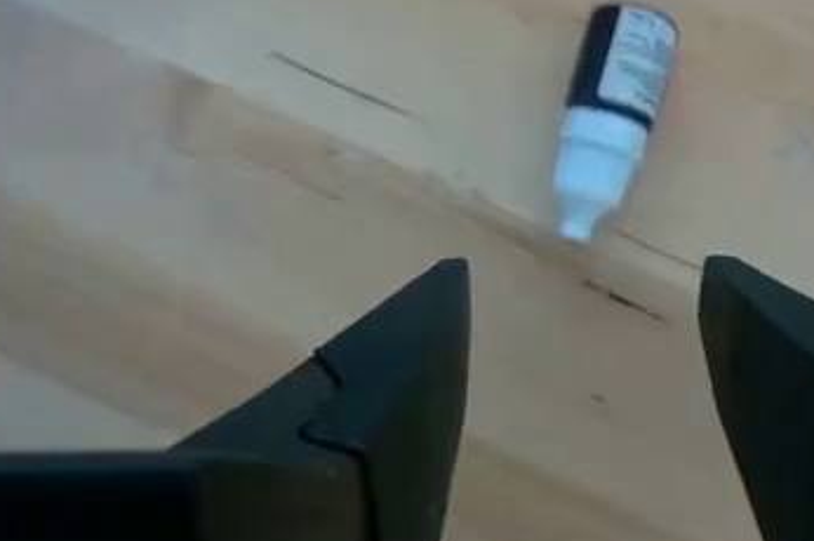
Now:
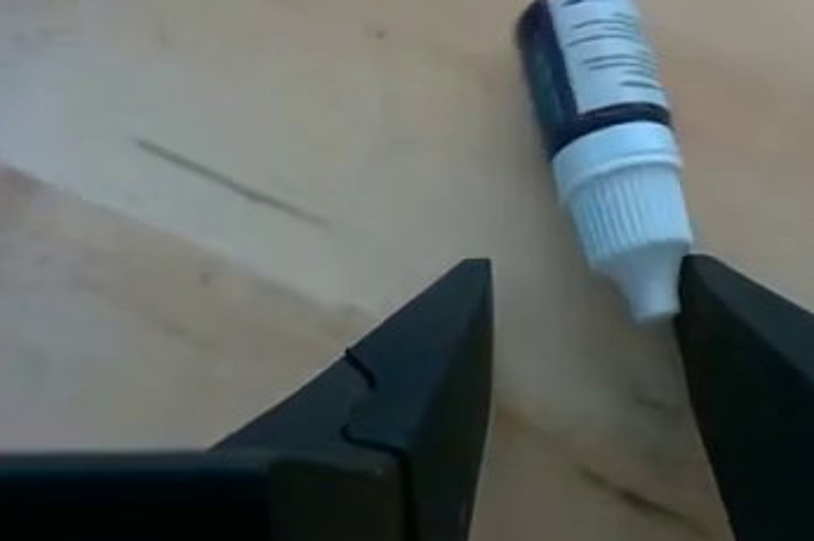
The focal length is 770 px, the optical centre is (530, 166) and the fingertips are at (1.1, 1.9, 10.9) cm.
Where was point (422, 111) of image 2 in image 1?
[480, 37]
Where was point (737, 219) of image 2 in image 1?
[695, 120]
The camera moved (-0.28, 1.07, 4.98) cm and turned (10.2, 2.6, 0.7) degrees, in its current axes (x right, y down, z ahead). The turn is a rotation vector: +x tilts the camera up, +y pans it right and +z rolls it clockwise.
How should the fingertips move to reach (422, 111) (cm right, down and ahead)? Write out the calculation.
In image 1: (480, 37)
Lens distortion: small
Corrected for the turn = (480, 37) rotated by (-10.2, -2.6, -0.7) degrees = (445, 176)
Disparity in y = 176 - 111 = 65 px
Pixels from centre = 176 - 166 = 10 px
Depth = (focal length * move down - pixels from centre * move ahead) / disparity = (770 * 1.07 - 10 * 4.98) / 65 = (823.9 - 49.8) / 65 = 774.1 / 65 = 11.9 cm
Right of the camera = (x - centre x) * depth / focal length = (422 - 530) * 11.9 / 770 = -1.7 cm
Down from the camera = (y - centre y) * depth / focal length = (111 - 166) * 11.9 / 770 = -0.8 cm
Offset = (right, down, depth) - fingertips = (-1.7, -0.8, 11.9) - (1.1, 1.9, 10.9) = (-2.8, -2.7, 1.0) cm
Between the fingers? no
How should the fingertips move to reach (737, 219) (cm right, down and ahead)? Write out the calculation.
In image 1: (695, 120)
Lens distortion: small
Corrected for the turn = (695, 120) rotated by (-10.2, -2.6, -0.7) degrees = (660, 256)
Disparity in x = 660 - 737 = -77 px
Pixels from centre = 660 - 530 = 130 px
Depth = (focal length * move right - pixels from centre * move ahead) / disparity = (770 * (-0.28) - 130 * 4.98) / (-77) = (-215.6 - 647.4) / (-77) = -863 / (-77) = 11.2 cm
Right of the camera = (x - centre x) * depth / focal length = (737 - 530) * 11.2 / 770 = 3.0 cm
Down from the camera = (y - centre y) * depth / focal length = (219 - 166) * 11.2 / 770 = 0.8 cm
Offset = (right, down, depth) - fingertips = (3.0, 0.8, 11.2) - (1.1, 1.9, 10.9) = (1.9, -1.1, 0.3) cm
Between the fingers? maybe
